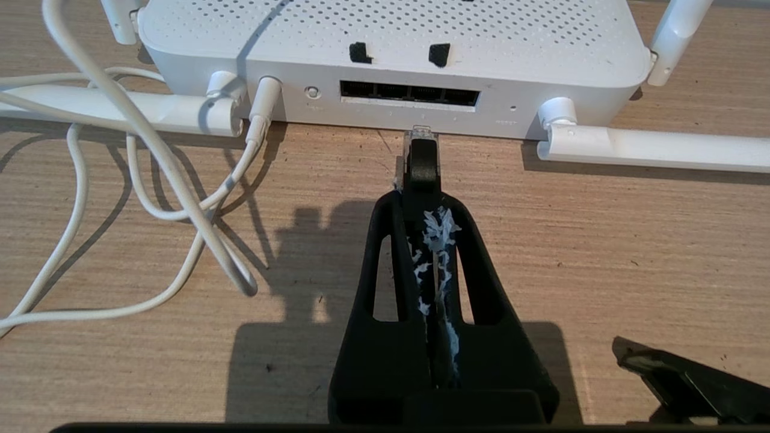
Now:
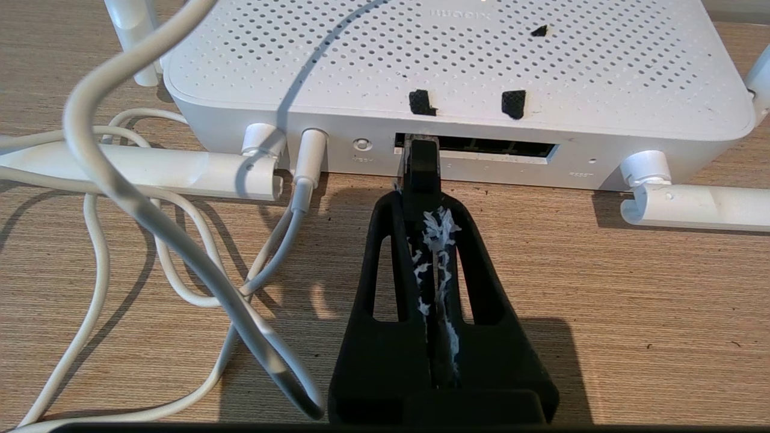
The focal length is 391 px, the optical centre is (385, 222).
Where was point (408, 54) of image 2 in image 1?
[351, 14]
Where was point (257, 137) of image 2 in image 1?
[220, 82]
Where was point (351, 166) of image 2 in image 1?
[305, 115]
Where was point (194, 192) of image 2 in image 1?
[163, 127]
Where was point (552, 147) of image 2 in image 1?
[477, 95]
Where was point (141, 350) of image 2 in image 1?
[115, 263]
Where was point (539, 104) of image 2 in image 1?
[461, 55]
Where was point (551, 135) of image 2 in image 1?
[472, 81]
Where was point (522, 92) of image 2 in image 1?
[447, 45]
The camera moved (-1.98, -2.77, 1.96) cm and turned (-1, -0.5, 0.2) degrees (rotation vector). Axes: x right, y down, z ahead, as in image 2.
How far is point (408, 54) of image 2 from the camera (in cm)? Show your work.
Match in image 1: (351, 14)
Lens distortion: small
Without the rotation = (351, 14) rotated by (1, 0.5, -0.2) degrees = (353, 5)
Shift in x = 353 - 408 = -55 px
Pixels from centre = 353 - 385 = -32 px
Depth = (focal length · move right - pixels from centre · move ahead) / shift = (391 · (-1.98) - (-32) · 1.96) / (-55) = (-774.18 - (-62.72)) / (-55) = -711.46 / (-55) = 12.9 cm
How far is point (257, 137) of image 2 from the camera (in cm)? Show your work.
Match in image 1: (220, 82)
Lens distortion: small
Without the rotation = (220, 82) rotated by (1, 0.5, -0.2) degrees = (222, 75)
Shift in y = 75 - 137 = -62 px
Pixels from centre = 75 - 222 = -147 px
Depth = (focal length · move down - pixels from centre · move ahead) / shift = (391 · (-2.77) - (-147) · 1.96) / (-62) = (-1083.07 - (-288.12)) / (-62) = -794.95 / (-62) = 12.8 cm
